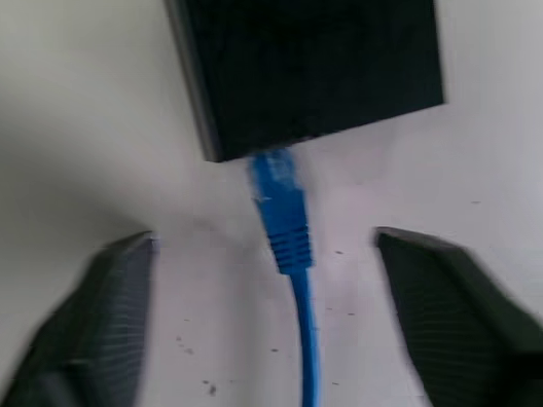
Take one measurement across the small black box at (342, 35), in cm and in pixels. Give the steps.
Physical span: about 5.2 cm
Edges: (183, 75), (435, 13)
Apparent span = sqrt((435 - 183)^2 + (75 - 13)^2) = 260 px
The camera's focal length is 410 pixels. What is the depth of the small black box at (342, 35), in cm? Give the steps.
Distance from the camera = focal length * physical span / apparent span = 410 * 5.2 / 260 = 8.2 cm
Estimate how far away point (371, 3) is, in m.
0.078
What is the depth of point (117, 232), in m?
0.101
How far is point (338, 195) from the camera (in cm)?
10.5
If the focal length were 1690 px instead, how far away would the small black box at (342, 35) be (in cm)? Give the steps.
Distance from the camera = focal length * physical span / apparent span = 1690 * 5.2 / 260 = 33.8 cm
